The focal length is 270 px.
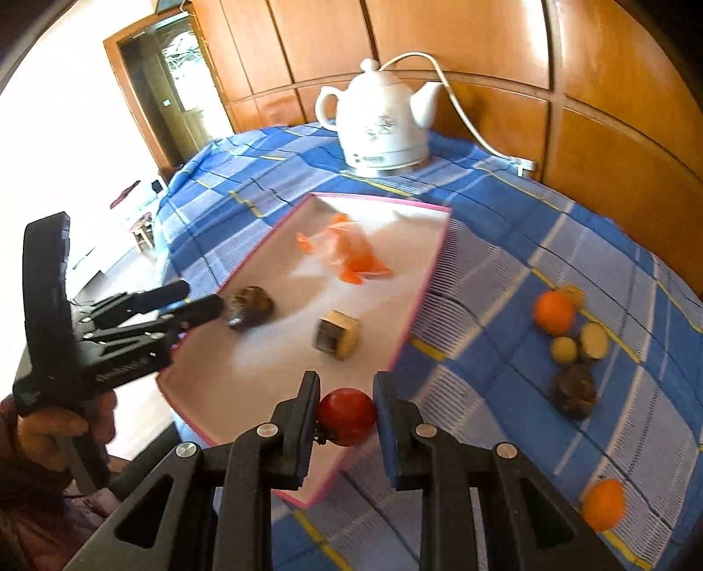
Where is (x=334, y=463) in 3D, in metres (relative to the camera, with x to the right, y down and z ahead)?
(-0.007, 0.091, 0.140)

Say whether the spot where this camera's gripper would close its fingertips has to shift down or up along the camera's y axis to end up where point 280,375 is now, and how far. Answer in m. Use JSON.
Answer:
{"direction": "down", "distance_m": 0.020}

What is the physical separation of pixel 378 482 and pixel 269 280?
227 millimetres

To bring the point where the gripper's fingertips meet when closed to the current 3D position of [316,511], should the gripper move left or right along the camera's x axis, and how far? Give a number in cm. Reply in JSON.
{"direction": "left", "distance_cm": 2.2}

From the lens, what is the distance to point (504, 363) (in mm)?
187

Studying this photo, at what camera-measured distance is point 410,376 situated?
0.19m

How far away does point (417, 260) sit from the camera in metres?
0.26

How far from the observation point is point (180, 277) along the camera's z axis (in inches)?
13.61

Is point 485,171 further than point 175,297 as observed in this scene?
Yes

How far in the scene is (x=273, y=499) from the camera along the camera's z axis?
0.510 ft

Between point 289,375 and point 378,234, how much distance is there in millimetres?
181

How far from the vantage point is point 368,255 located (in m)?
0.24

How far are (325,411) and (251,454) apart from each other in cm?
4.0

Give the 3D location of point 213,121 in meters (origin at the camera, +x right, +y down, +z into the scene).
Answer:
(-2.010, -2.831, 3.024)

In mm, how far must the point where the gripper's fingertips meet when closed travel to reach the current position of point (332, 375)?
79

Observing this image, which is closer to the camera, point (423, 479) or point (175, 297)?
point (423, 479)

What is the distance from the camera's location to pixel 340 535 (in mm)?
134

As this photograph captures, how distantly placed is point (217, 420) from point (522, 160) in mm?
532

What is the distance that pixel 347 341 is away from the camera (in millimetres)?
194

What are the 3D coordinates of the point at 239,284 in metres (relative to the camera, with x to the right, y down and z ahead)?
(-0.115, -0.024, 0.275)

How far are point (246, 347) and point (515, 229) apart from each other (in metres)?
0.32

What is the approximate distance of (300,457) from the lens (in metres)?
0.07

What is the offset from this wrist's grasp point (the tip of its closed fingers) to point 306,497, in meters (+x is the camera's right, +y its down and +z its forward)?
(-0.026, 0.083, 0.008)

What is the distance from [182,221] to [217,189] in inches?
4.88

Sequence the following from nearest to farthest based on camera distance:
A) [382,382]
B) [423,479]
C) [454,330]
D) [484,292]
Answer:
[423,479] < [382,382] < [454,330] < [484,292]

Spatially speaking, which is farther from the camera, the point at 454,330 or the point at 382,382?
the point at 454,330

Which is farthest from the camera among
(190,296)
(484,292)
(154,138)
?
(154,138)
